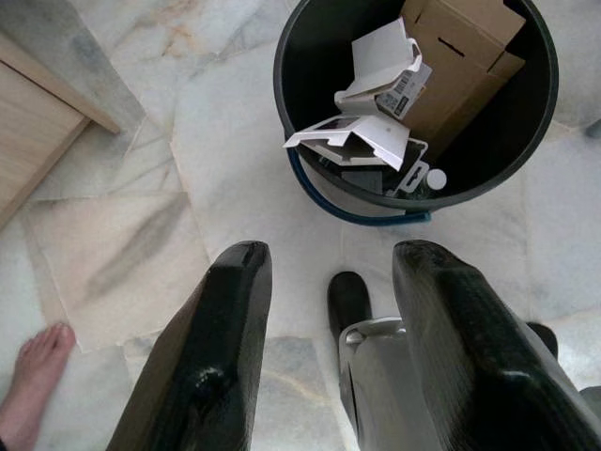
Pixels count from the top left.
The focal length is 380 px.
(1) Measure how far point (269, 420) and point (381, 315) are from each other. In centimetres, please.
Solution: 25.5 centimetres
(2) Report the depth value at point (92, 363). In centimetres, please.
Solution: 67.8 centimetres
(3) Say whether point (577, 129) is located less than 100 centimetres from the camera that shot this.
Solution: Yep
